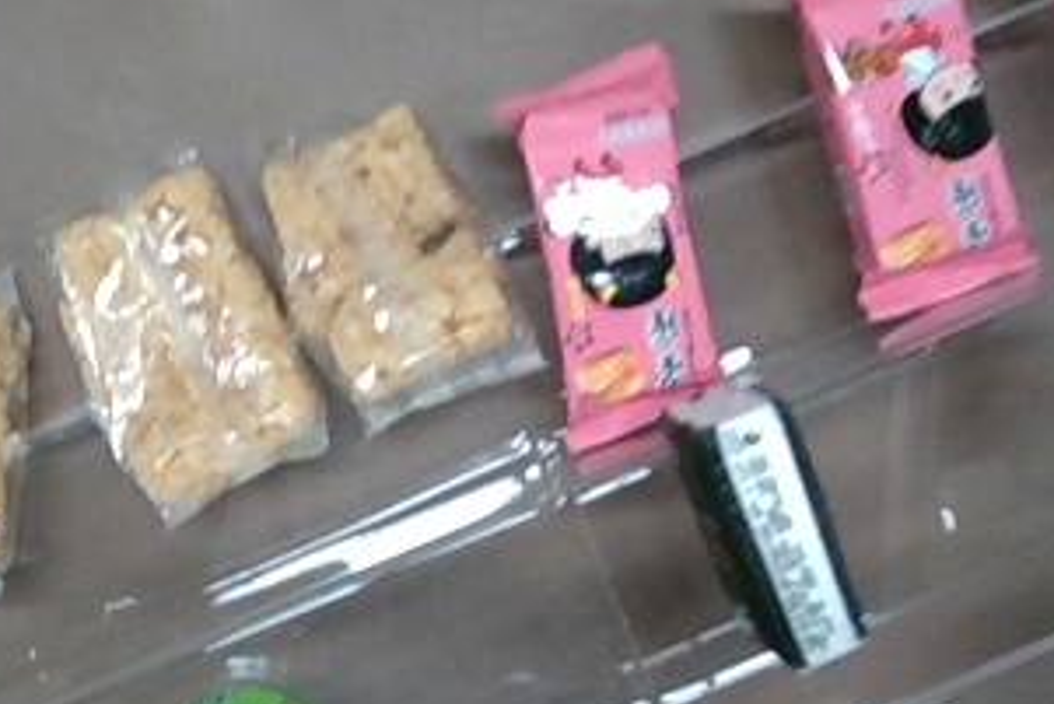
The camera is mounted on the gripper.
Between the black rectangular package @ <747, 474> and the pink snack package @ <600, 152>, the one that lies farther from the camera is the pink snack package.
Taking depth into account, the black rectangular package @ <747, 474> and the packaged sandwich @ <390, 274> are 14.7 centimeters apart.
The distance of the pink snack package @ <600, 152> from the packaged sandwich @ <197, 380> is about 15.3 centimeters.
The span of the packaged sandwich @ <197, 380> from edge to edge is 7.3 centimeters.
